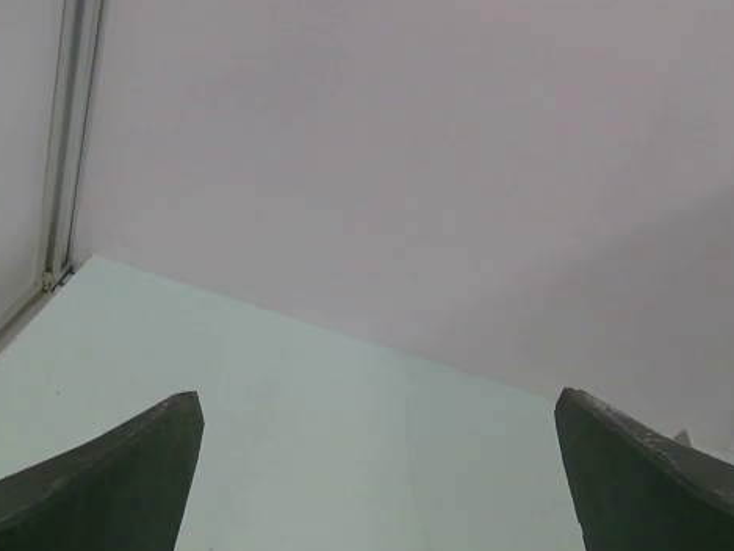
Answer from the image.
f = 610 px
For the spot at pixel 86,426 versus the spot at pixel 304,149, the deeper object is the spot at pixel 304,149.
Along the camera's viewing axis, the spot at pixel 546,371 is 84.8cm out.
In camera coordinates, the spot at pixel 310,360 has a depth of 74.7cm.
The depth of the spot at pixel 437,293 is 79.4cm.
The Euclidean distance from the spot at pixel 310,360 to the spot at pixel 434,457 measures 19.0cm.
